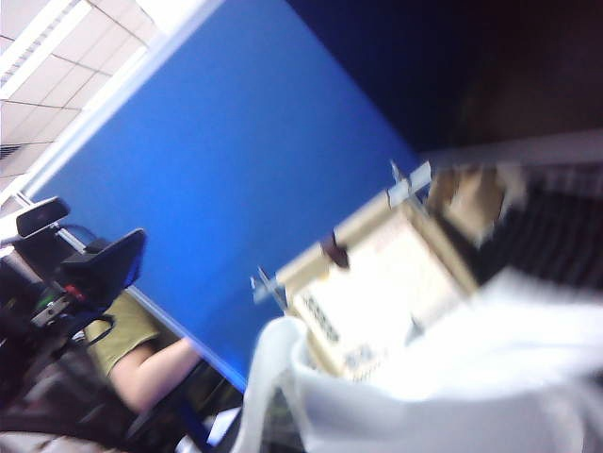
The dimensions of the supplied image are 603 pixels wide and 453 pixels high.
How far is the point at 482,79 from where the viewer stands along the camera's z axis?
261 mm

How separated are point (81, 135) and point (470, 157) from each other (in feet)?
1.72

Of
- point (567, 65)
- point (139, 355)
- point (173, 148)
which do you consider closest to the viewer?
point (567, 65)

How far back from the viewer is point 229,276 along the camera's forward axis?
667mm

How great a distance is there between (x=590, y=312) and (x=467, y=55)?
0.20 meters

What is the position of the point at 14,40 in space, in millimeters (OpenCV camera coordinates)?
(-2305, -1457, 3367)

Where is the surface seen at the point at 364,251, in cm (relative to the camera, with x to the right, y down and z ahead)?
(5.7, 2.6, 42.5)

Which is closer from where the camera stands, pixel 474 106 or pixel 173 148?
pixel 474 106

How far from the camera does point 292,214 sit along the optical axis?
25.67 inches

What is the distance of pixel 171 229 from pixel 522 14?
54.6cm

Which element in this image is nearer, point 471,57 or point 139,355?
point 471,57

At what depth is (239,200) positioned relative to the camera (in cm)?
64.2

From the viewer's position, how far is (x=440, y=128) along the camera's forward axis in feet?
1.12

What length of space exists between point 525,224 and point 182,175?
1.483 feet

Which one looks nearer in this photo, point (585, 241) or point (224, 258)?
point (585, 241)

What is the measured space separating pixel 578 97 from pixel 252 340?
0.58 metres

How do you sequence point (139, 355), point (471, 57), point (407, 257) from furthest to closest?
point (139, 355)
point (407, 257)
point (471, 57)

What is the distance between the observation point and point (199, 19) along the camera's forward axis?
585mm

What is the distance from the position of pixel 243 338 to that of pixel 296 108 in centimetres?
36.9

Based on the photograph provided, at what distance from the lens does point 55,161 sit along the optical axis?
60.9cm

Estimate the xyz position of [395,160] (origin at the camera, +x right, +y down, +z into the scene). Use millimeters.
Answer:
(133, -97, 645)

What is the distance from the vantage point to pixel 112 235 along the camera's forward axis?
638 millimetres

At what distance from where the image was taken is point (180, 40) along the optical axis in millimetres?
587
